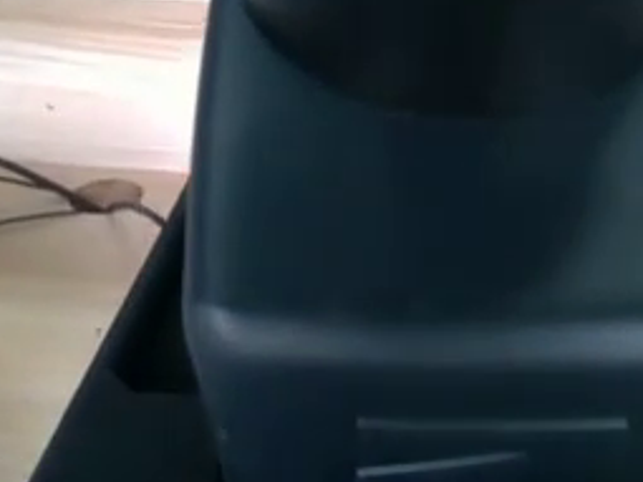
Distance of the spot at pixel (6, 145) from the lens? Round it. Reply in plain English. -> 58 cm, roughly.
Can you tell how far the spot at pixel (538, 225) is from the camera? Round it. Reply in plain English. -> 6 cm, roughly.
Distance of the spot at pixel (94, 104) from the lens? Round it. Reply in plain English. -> Its depth is about 55 cm.
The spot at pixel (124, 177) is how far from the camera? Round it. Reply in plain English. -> It's about 57 cm away.
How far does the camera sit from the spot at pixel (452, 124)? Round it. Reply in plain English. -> The depth is 6 cm.
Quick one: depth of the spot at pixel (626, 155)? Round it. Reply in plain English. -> That's 6 cm.
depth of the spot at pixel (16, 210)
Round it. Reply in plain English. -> I'd say 54 cm.
